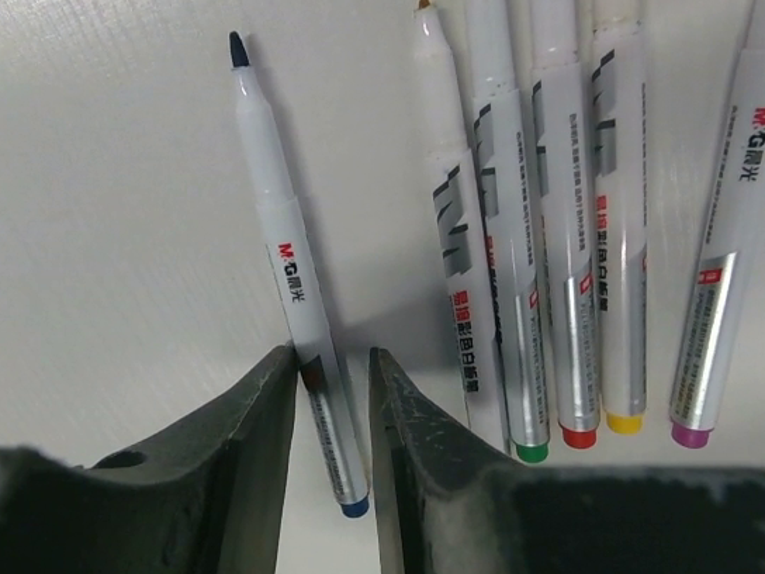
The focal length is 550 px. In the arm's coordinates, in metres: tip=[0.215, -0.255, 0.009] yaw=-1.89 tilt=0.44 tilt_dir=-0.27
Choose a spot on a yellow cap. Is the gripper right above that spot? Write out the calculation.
Yellow cap: at (619, 424)
Spot straight below the gripper: (358, 360)
Offset right in the picture: about 0.070 m
Offset up in the picture: about -0.014 m
Picture right, in the arm's axes = (cos(yaw), sin(yaw)) = (cos(-1.89), sin(-1.89)) = (-0.314, -0.949)
Picture up, in the arm's axes = (-sin(yaw), cos(yaw)) = (0.949, -0.314)
Move = offset right * picture right + offset up * picture up = 0.070 * (-0.314, -0.949) + (-0.014) * (0.949, -0.314) = (-0.035, -0.062) m
Goal = tip + move = (0.215, -0.255) + (-0.035, -0.062) = (0.180, -0.317) m
Distance to move = sqrt((-0.035)^2 + (-0.062)^2) = 0.071 m
Lined up (within 0.02 m)? 0.071 >= 0.02, so no
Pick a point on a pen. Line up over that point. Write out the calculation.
Pen: at (276, 199)
Spot straight below the gripper: (358, 360)
Offset right in the picture: about -0.018 m
Offset up in the picture: about 0.046 m
Picture right, in the arm's axes = (cos(yaw), sin(yaw)) = (cos(-1.89), sin(-1.89)) = (-0.314, -0.949)
Picture up, in the arm's axes = (-sin(yaw), cos(yaw)) = (0.949, -0.314)
Move = offset right * picture right + offset up * picture up = -0.018 * (-0.314, -0.949) + 0.046 * (0.949, -0.314) = (0.049, 0.003) m
Goal = tip + move = (0.215, -0.255) + (0.049, 0.003) = (0.264, -0.252) m
Distance to move = sqrt(0.049^2 + 0.003^2) = 0.049 m
Lined up to begin with (within 0.02 m)? 0.049 >= 0.02, so no
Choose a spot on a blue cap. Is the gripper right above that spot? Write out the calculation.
Blue cap: at (353, 511)
Spot straight below the gripper: (358, 360)
Offset right in the picture: about -0.002 m
Offset up in the picture: about -0.052 m
Picture right, in the arm's axes = (cos(yaw), sin(yaw)) = (cos(-1.89), sin(-1.89)) = (-0.314, -0.949)
Picture up, in the arm's axes = (-sin(yaw), cos(yaw)) = (0.949, -0.314)
Move = offset right * picture right + offset up * picture up = -0.002 * (-0.314, -0.949) + (-0.052) * (0.949, -0.314) = (-0.049, 0.018) m
Goal = tip + move = (0.215, -0.255) + (-0.049, 0.018) = (0.166, -0.237) m
Distance to move = sqrt((-0.049)^2 + 0.018^2) = 0.052 m
Lined up (within 0.02 m)? 0.052 >= 0.02, so no
